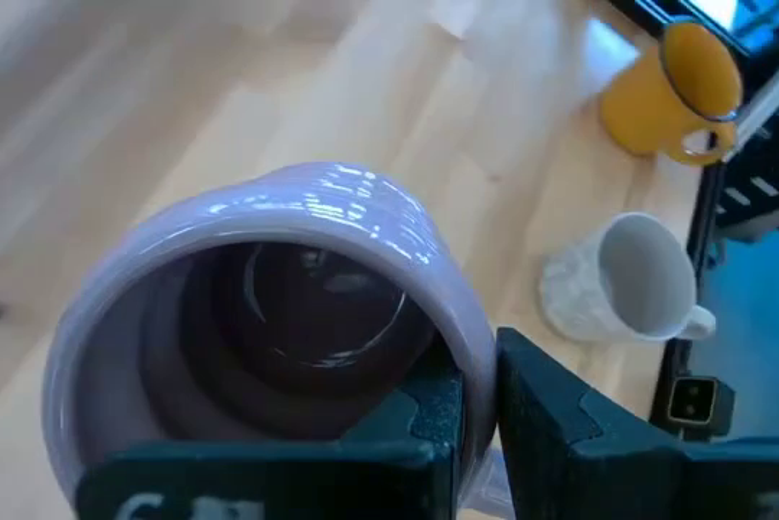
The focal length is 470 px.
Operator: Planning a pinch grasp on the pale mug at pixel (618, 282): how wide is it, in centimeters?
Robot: 12.5 centimeters.
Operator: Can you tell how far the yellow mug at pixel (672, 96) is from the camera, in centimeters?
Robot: 44.5 centimeters.
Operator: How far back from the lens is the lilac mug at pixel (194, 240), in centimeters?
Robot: 9.3 centimeters.
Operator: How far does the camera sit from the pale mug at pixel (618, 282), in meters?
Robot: 0.450 meters.
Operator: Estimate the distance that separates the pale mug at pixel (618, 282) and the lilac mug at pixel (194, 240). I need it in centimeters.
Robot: 42.5 centimeters.
